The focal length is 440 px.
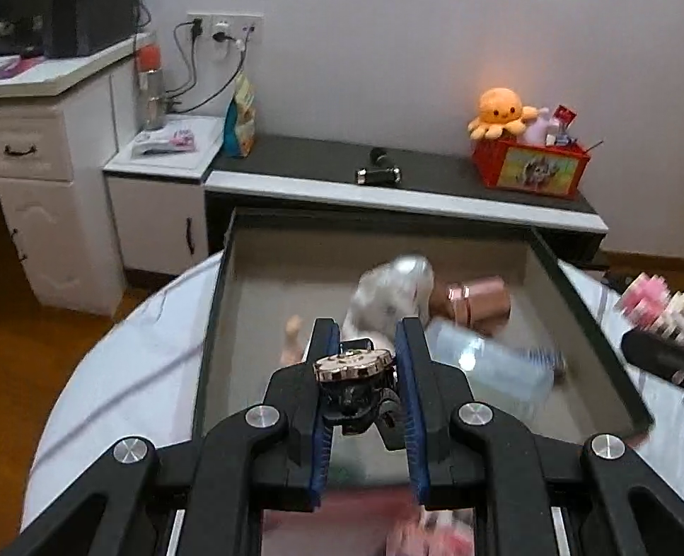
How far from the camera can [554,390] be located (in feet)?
1.013

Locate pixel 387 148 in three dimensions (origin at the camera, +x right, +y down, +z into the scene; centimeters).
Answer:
(14.7, -42.0, 137.6)

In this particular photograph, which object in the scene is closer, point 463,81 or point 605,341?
point 605,341

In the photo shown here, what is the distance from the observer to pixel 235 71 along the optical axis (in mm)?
1213

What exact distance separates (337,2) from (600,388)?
4.001ft

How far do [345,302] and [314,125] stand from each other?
1.108 metres

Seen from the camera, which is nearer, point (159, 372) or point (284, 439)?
point (284, 439)

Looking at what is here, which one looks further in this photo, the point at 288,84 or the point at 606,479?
the point at 288,84

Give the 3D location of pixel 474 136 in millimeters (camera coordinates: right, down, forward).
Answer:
(390, -411, 1191)

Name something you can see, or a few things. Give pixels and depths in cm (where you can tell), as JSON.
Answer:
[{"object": "pink box", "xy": [213, 320], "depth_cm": 27.2}, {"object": "small black tripod", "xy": [356, 375], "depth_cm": 9.8}, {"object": "desk", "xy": [18, 107], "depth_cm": 75.4}, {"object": "low cabinet", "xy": [407, 186], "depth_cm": 117.4}, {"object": "clear bag", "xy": [504, 369]}, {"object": "blurred pink brick toy", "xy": [430, 554], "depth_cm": 18.0}]

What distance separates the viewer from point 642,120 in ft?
4.179

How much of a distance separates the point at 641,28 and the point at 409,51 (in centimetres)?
85.5

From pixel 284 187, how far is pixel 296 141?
29.6 centimetres

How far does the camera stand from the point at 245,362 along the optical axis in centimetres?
30.7

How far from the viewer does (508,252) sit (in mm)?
399

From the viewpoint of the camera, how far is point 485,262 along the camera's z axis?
0.402 m

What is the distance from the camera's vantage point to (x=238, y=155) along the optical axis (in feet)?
3.960

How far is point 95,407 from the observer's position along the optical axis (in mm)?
256
